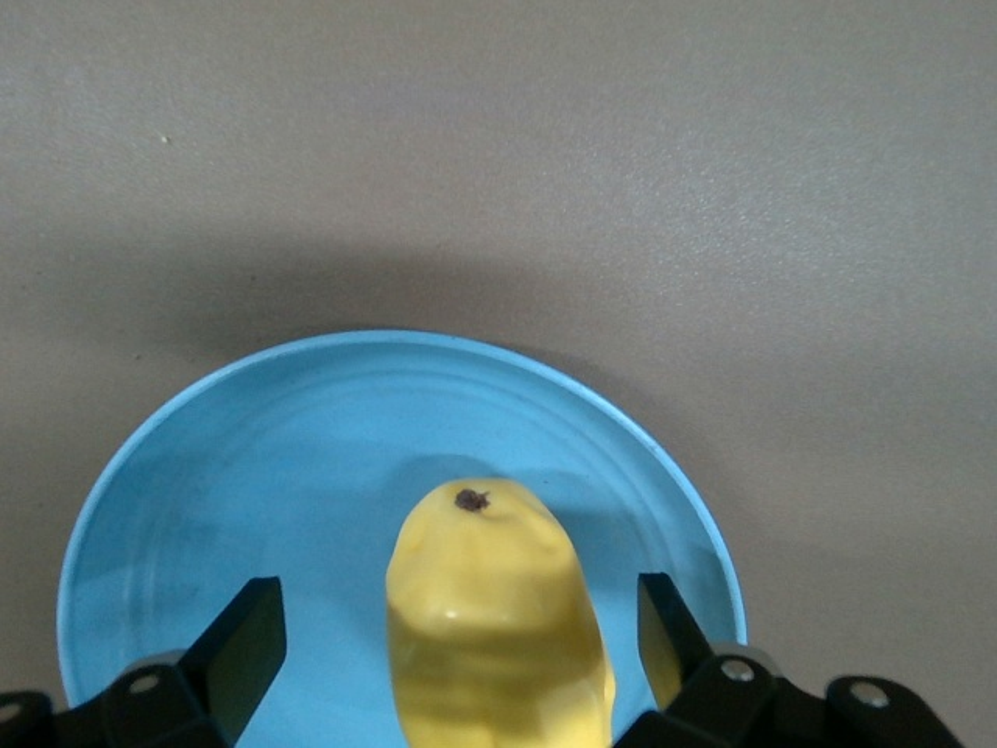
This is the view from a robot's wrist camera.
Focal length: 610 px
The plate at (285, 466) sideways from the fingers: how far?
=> Left 5.3 cm
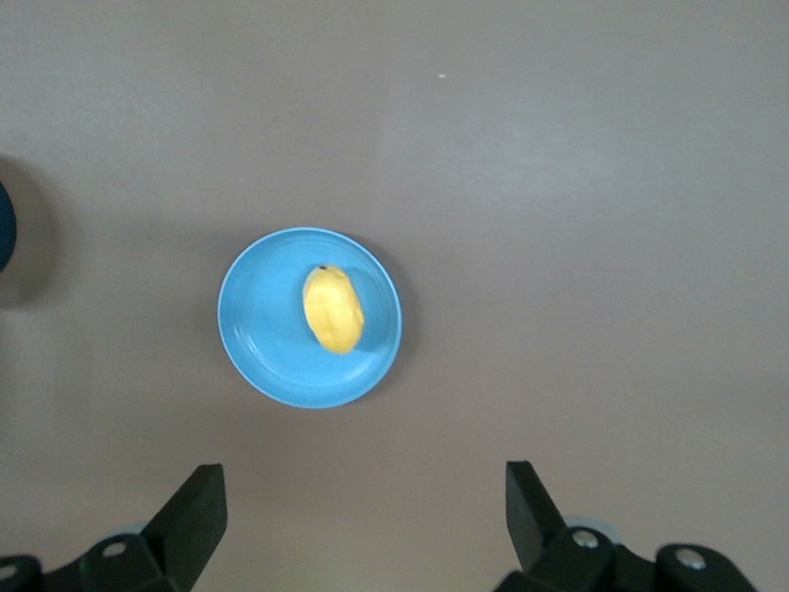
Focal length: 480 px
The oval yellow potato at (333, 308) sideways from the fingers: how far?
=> Left 4.7 cm
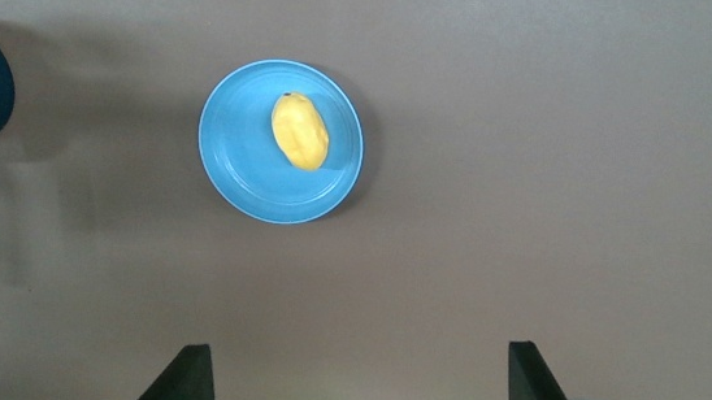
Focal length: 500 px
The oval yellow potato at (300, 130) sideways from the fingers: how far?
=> Left 8.6 cm
